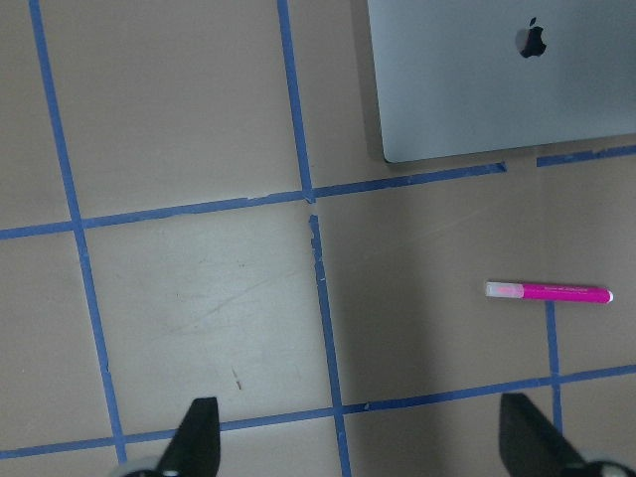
The spot at 347,399 is how far from the camera? Tell me briefly.
About 50.2 centimetres.
Not the pixel distance, the real one: how far is the spot at 151,151 from the spot at 347,399? Tell me briefly.
Roughly 33.3 centimetres in a straight line.
please estimate depth for the spot at 567,92
Answer in a sentence.
The depth is 46.0 centimetres.
Where along the depth axis is the spot at 509,338, counting from the camera? Answer in a sentence.
It's roughly 49.8 centimetres from the lens.
